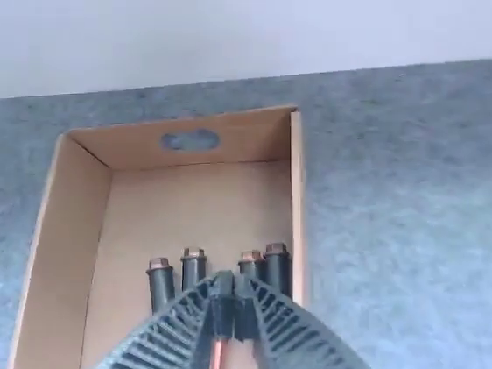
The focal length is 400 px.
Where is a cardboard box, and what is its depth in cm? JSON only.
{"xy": [129, 199], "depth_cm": 36.3}
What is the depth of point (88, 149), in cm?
33.4
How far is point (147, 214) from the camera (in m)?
0.355
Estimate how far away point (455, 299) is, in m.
0.282
